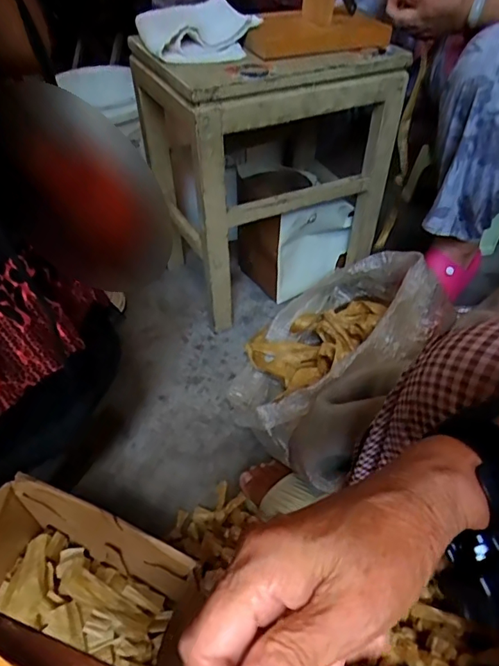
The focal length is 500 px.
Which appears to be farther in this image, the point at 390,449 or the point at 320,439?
the point at 320,439

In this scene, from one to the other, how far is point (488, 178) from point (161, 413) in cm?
64.4

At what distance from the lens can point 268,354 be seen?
2.886ft

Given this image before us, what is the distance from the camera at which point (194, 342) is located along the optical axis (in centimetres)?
93.6

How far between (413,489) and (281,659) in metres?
0.09

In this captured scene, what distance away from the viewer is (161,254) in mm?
1053

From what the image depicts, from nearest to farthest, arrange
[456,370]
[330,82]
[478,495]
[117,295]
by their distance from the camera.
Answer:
[478,495]
[456,370]
[330,82]
[117,295]

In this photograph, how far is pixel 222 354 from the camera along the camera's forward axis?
917 mm

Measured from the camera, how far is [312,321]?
891 mm

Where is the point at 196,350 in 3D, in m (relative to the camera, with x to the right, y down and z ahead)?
(-0.098, 0.033, 0.921)

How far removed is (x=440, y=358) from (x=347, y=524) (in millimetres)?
185

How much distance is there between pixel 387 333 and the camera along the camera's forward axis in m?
0.73

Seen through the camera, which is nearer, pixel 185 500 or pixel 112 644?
pixel 112 644

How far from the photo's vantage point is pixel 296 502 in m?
0.66

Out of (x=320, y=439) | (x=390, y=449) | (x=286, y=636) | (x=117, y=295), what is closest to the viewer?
(x=286, y=636)

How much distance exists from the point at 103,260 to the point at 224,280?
30.6cm

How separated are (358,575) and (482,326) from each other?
21.6cm

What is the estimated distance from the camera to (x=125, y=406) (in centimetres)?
80.9

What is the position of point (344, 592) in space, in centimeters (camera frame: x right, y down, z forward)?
(3.5, 9.5, 18.2)

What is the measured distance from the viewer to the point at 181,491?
0.74 m

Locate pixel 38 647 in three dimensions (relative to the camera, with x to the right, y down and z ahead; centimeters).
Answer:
(-10.1, 15.1, 23.7)

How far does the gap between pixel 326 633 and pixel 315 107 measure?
680mm

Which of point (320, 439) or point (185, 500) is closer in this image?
point (320, 439)
